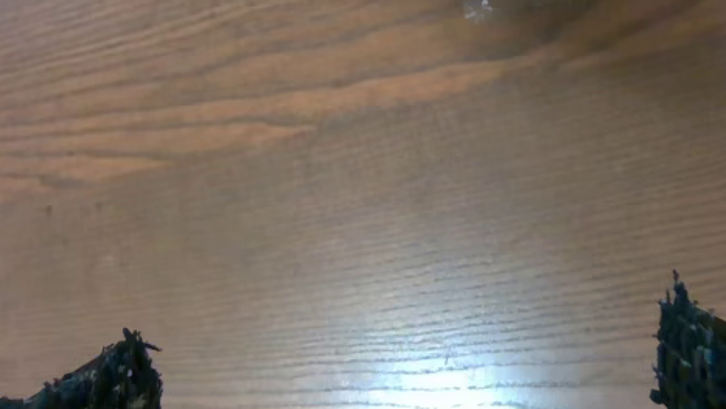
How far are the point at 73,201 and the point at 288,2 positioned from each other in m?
0.200

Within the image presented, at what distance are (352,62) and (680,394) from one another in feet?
0.791

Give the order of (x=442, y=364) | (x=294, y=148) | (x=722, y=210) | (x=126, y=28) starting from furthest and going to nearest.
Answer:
(x=126, y=28), (x=294, y=148), (x=442, y=364), (x=722, y=210)

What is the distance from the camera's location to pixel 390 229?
28.5cm

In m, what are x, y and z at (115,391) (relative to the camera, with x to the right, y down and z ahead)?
(-0.041, 0.031, 0.086)

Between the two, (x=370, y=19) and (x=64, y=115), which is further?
(x=64, y=115)

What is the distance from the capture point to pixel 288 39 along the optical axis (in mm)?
300

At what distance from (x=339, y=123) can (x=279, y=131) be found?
39 millimetres

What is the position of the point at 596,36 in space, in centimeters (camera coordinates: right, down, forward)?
(12.0, -8.6, 24.8)

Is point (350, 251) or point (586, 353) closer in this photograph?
point (586, 353)

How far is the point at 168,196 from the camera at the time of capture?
329 mm

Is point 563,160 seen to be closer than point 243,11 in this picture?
Yes

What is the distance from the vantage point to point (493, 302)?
0.269 metres

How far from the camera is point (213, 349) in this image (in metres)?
0.322

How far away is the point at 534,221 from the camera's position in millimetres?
261

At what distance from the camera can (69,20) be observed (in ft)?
1.147

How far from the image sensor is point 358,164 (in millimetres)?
290

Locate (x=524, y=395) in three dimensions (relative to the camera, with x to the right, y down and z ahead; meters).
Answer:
(0.086, 0.101, 0.266)

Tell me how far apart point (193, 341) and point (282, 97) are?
163mm

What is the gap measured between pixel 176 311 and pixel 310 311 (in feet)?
0.302

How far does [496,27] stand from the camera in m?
0.263

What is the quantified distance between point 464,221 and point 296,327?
0.388 ft

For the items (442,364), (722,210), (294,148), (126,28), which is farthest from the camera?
(126,28)
